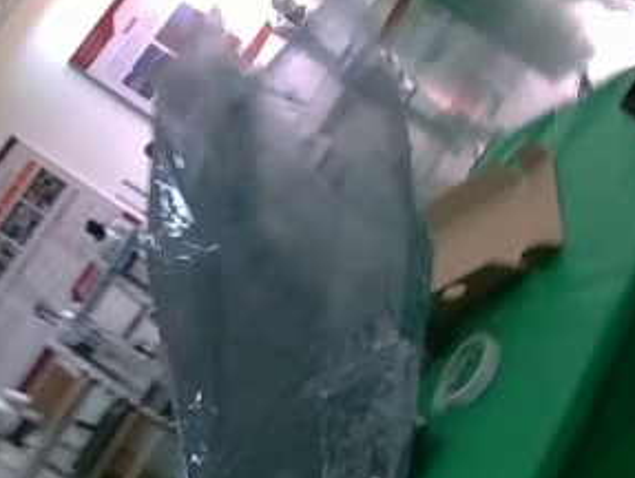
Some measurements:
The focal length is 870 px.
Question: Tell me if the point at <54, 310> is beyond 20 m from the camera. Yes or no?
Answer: no

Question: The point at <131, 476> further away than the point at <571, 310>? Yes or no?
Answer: yes

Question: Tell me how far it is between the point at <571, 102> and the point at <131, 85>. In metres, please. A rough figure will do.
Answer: about 7.7 m

